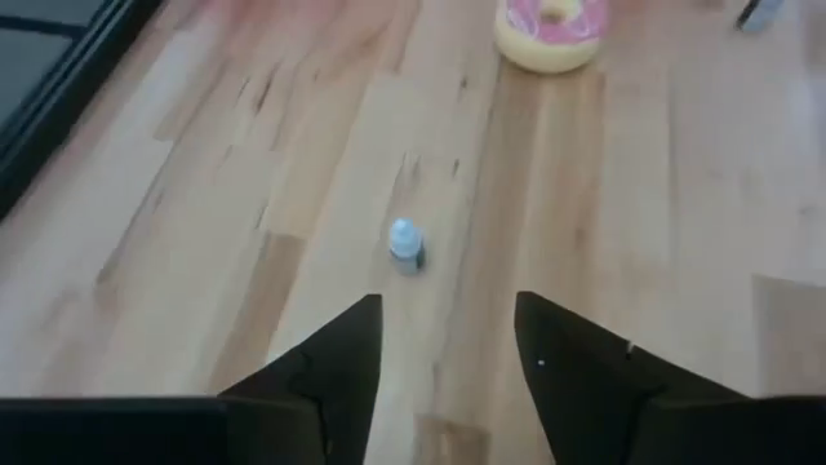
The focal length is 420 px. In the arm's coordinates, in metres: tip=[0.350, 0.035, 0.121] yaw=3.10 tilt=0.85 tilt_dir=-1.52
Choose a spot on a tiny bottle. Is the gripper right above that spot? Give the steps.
Tiny bottle: pixel (405, 243)
Going straight down, the gripper lands at: (463, 391)
Offset right in the image ≈ -0.028 m
Offset up in the image ≈ 0.076 m
Image right, in the arm's axes = (cos(yaw), sin(yaw)) = (cos(3.10), sin(3.10)) = (-0.999, 0.042)
Image up, in the arm's axes = (-sin(yaw), cos(yaw)) = (-0.042, -0.999)
Move = offset right · image right + offset up · image up = -0.028 · (-0.999, 0.042) + 0.076 · (-0.042, -0.999) = (0.025, -0.077) m
New position = tip + move = (0.350, 0.035) + (0.025, -0.077) = (0.375, -0.042) m
Distance to move = √(0.025² + (-0.077)²) = 0.081 m
Lined up (within 0.02 m)? 0.081 ≥ 0.02, so no
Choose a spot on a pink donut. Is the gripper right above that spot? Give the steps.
Pink donut: pixel (553, 29)
Going straight down, the gripper lands at: (463, 391)
Offset right in the image ≈ 0.079 m
Offset up in the image ≈ 0.241 m
Image right, in the arm's axes = (cos(yaw), sin(yaw)) = (cos(3.10), sin(3.10)) = (-0.999, 0.042)
Image up, in the arm's axes = (-sin(yaw), cos(yaw)) = (-0.042, -0.999)
Move = offset right · image right + offset up · image up = 0.079 · (-0.999, 0.042) + 0.241 · (-0.042, -0.999) = (-0.089, -0.237) m
New position = tip + move = (0.350, 0.035) + (-0.089, -0.237) = (0.261, -0.202) m
Distance to move = √((-0.089)² + (-0.237)²) = 0.253 m
Lined up (within 0.02 m)? 0.253 ≥ 0.02, so no
